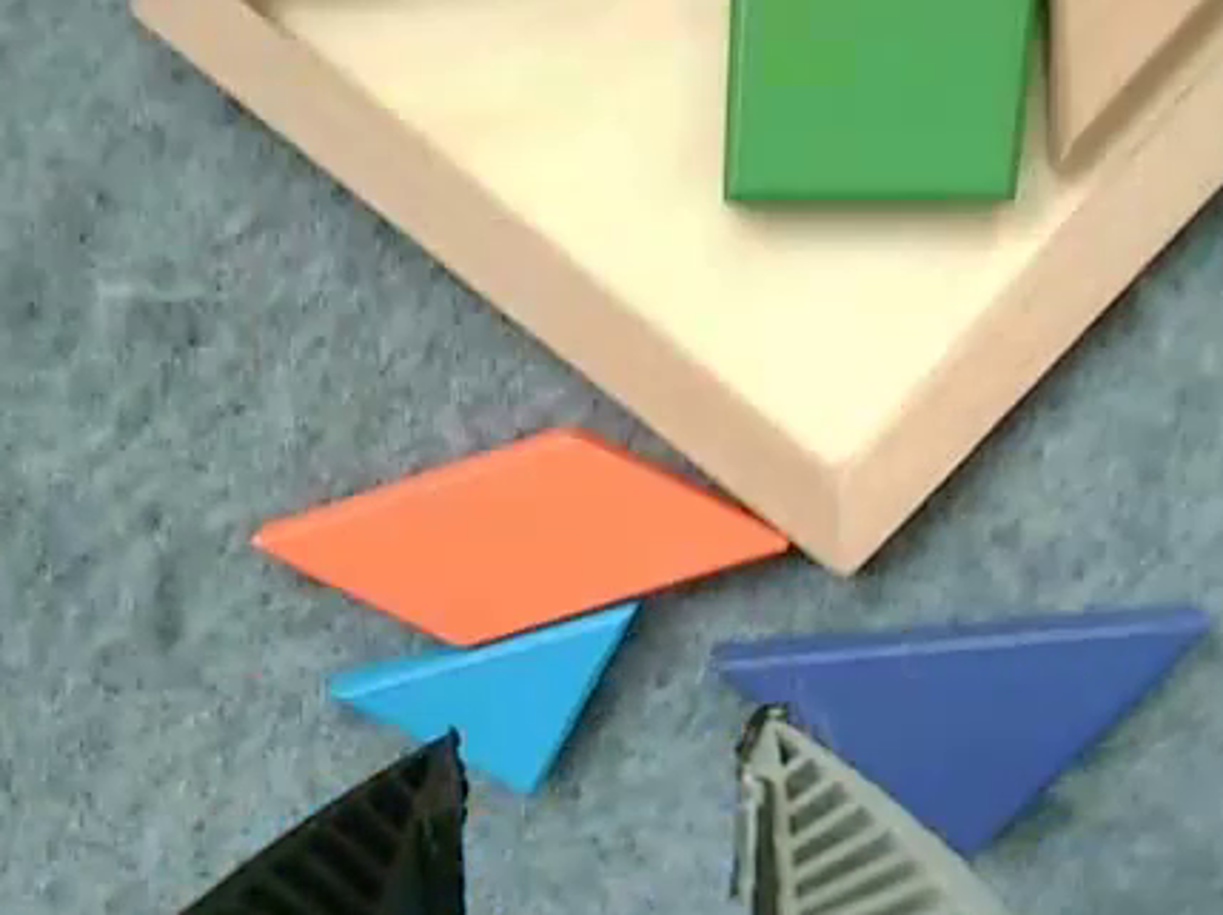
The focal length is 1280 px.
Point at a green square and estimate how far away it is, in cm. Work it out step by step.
Pixel: (882, 15)
Opposite edges: (731, 52), (1027, 52)
Span in the image = 1027 - 731 = 296 px
True span ≈ 3.5 cm
Distance = focal length × true span / span in the image = 1280 × 3.5 / 296 = 15.1 cm
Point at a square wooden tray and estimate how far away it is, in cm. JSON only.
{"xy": [520, 101], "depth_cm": 16.9}
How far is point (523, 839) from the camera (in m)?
0.20
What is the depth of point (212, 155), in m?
0.18
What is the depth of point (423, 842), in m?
0.12
